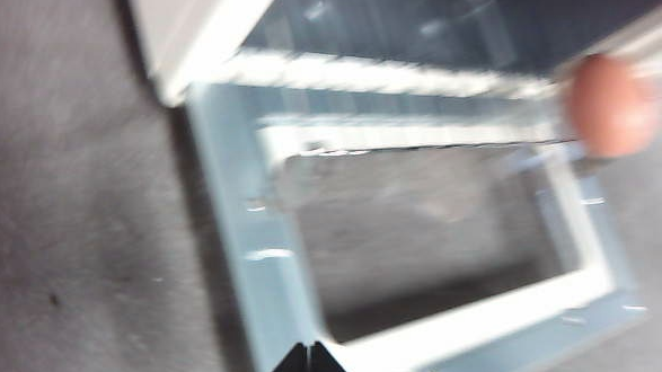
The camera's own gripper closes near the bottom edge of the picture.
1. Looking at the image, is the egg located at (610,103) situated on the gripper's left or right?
Right
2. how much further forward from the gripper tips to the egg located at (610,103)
Approx. 21.4 cm
